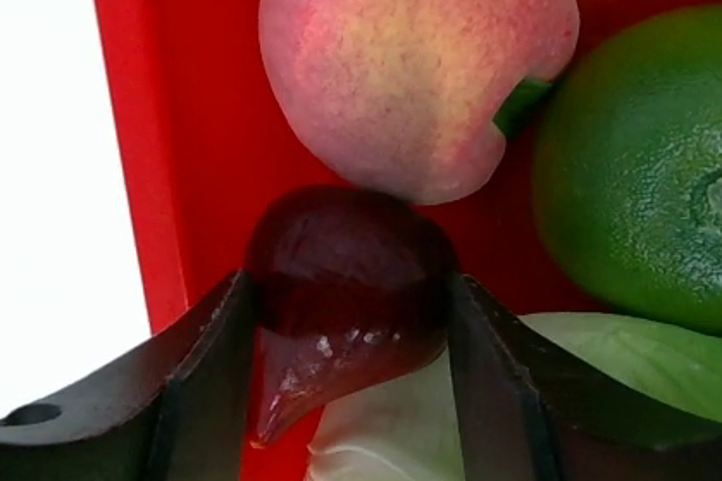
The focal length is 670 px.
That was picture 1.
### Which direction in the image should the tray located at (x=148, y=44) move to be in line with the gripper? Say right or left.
right

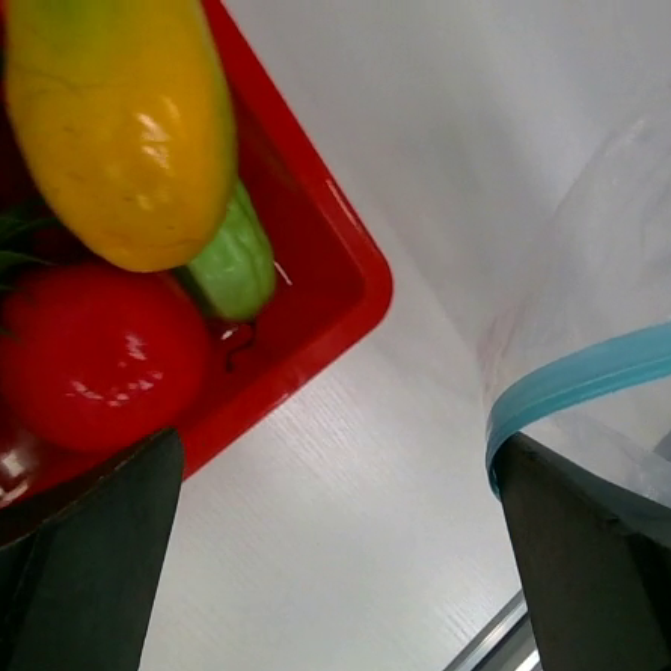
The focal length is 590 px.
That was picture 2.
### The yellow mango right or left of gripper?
left

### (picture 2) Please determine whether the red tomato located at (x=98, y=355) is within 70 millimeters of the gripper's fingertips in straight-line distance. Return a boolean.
false

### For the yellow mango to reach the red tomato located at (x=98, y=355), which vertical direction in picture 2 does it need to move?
down

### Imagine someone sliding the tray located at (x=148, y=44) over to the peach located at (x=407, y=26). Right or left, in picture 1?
right

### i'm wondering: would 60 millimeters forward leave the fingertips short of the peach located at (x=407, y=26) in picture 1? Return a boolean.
false

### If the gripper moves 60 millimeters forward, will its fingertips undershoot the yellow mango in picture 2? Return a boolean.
true

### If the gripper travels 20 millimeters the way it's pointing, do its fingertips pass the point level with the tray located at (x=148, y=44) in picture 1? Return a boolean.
false

